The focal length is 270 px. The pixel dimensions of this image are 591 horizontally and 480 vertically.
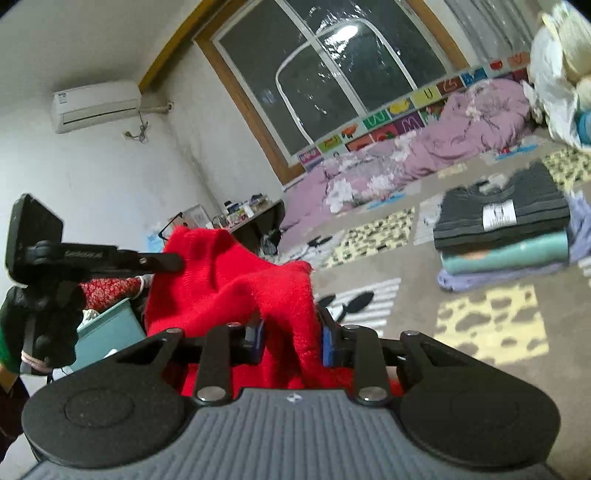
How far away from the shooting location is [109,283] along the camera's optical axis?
3.842ft

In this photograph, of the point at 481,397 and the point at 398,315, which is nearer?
the point at 481,397

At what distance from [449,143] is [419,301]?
1.064 metres

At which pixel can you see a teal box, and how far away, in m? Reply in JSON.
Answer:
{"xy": [111, 332], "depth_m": 1.075}

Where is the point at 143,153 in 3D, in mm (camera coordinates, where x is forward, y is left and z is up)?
(1975, 1254, 803)

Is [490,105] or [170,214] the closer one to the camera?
[490,105]

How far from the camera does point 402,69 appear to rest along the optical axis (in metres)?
1.265

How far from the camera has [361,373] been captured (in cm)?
6.5

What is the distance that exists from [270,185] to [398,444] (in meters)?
2.119

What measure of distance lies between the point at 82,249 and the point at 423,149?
1.360 metres

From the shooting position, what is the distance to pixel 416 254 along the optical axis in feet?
1.727

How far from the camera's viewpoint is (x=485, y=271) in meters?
0.312

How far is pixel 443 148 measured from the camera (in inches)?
42.97

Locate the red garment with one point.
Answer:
(236, 273)

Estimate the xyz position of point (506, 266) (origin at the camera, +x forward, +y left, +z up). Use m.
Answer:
(0.285, -0.287, -0.024)

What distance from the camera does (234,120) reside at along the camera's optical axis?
1.974 metres

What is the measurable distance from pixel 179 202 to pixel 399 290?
2068mm

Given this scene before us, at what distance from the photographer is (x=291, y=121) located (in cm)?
178.1

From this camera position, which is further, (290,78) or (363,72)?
(290,78)
